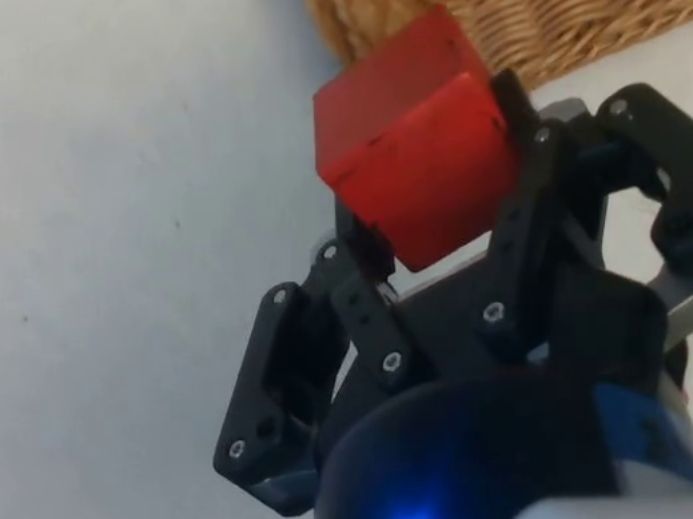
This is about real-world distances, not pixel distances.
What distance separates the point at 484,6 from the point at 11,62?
0.228m

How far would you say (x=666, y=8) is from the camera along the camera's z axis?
0.357 metres

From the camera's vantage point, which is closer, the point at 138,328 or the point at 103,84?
the point at 103,84

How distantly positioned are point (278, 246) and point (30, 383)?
0.186m

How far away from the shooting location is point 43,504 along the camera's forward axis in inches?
22.17

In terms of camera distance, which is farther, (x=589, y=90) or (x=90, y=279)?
(x=90, y=279)

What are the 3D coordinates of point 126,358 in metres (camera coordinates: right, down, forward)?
(-0.135, 0.060, 0.496)

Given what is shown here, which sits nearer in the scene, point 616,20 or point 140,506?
point 616,20

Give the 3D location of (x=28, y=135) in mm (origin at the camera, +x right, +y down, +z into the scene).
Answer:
(-163, -64, 419)

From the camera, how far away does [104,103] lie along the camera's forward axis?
0.410 m

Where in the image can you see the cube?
(414, 135)

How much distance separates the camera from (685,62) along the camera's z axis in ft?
1.315

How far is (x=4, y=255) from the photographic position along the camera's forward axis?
456mm

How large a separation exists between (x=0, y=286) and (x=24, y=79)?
12.8cm

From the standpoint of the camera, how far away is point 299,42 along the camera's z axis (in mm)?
394

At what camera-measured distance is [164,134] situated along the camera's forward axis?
41.9 cm

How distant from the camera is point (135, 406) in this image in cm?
51.6

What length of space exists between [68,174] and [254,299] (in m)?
0.123
